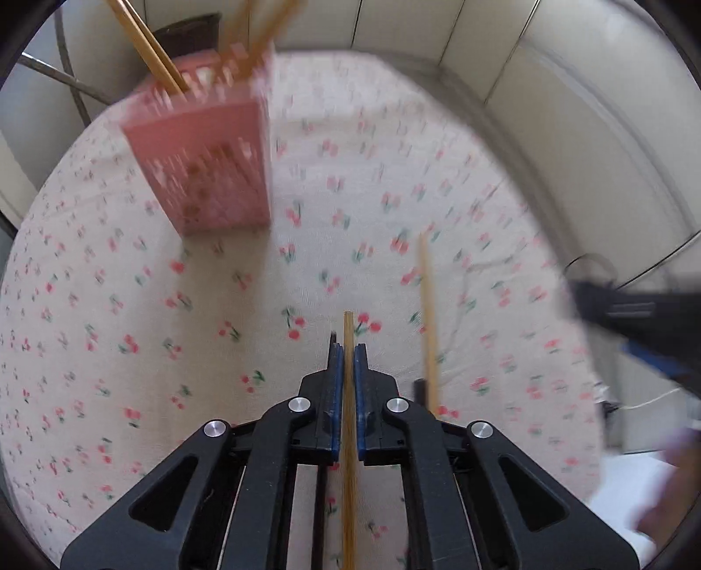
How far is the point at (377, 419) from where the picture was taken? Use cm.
7.1 centimetres

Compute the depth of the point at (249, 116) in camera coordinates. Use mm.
93 millimetres

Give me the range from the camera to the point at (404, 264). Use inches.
6.9 inches

